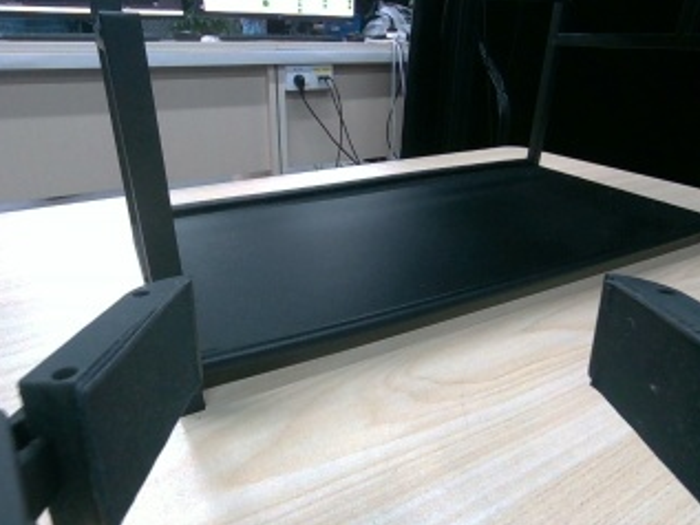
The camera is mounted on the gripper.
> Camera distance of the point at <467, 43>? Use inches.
52.0 inches
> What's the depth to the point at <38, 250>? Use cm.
32.3 centimetres
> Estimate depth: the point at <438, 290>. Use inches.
9.7 inches
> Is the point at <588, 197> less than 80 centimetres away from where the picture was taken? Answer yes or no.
yes
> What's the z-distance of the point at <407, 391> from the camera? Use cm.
19.4 centimetres
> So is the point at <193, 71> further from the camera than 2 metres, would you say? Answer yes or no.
no
